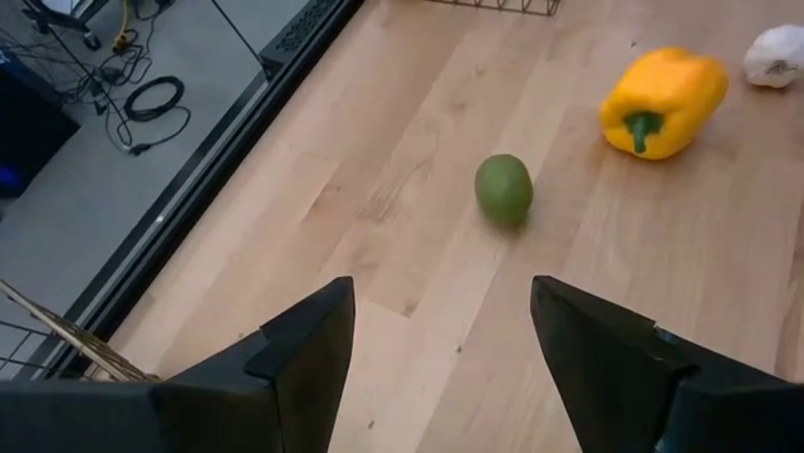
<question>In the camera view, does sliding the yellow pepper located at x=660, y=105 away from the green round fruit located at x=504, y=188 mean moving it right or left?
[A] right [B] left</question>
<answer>[A]</answer>
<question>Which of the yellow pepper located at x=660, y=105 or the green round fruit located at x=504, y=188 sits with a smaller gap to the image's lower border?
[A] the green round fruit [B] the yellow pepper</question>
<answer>[A]</answer>
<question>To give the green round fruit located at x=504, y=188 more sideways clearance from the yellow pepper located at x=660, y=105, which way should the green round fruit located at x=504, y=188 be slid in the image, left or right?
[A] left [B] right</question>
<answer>[A]</answer>
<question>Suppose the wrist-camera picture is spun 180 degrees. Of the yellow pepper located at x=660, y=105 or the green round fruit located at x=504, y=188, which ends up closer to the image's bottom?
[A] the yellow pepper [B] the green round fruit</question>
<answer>[A]</answer>
